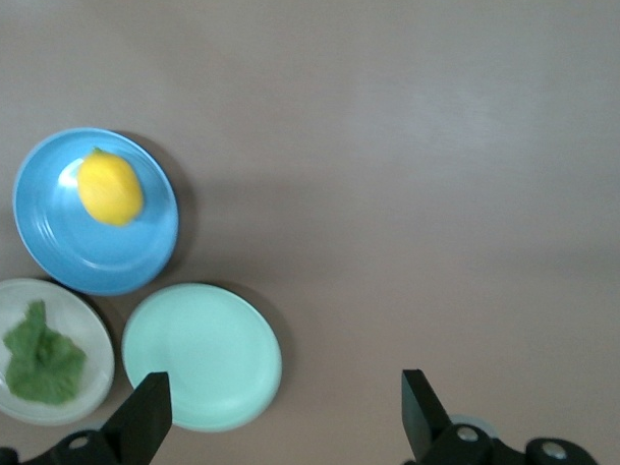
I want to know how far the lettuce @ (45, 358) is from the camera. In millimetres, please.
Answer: Looks like 504 millimetres.
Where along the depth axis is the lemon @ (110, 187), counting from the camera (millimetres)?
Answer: Maybe 427 millimetres.
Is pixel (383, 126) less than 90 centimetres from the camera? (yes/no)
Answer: yes
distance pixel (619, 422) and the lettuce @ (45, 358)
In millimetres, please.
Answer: Around 733 millimetres, point to point.
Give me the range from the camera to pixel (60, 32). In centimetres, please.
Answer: Somewhere near 44.9 centimetres.
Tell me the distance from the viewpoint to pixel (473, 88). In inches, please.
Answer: Maybe 16.8 inches.
